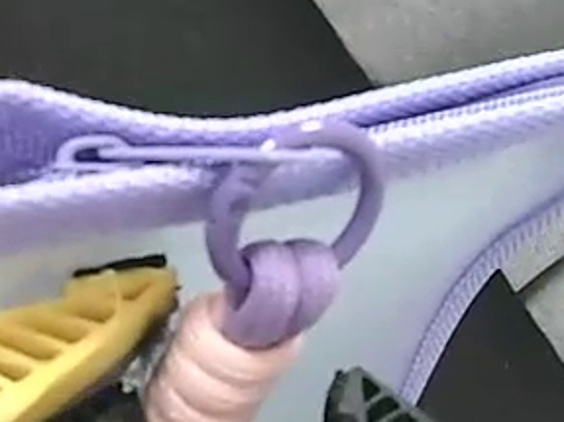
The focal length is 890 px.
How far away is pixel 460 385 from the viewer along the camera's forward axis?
0.471 metres

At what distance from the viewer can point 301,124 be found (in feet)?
0.405

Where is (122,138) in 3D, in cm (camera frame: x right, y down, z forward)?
(-2.1, -1.0, 11.9)

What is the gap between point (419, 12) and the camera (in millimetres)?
539

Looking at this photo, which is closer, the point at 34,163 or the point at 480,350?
the point at 34,163

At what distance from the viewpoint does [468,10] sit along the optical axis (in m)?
0.519

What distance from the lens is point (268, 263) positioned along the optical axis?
120mm

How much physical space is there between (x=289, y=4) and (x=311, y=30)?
0.022 meters

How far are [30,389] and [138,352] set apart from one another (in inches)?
0.78

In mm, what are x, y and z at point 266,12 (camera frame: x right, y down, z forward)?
(-10, -119, 543)

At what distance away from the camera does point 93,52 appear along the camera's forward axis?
0.461 m

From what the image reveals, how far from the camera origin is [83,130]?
11.8 cm

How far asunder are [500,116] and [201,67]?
0.361m

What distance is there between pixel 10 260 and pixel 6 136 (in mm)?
17

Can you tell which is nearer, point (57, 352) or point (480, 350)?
point (57, 352)

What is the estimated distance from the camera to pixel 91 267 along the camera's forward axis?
125 mm
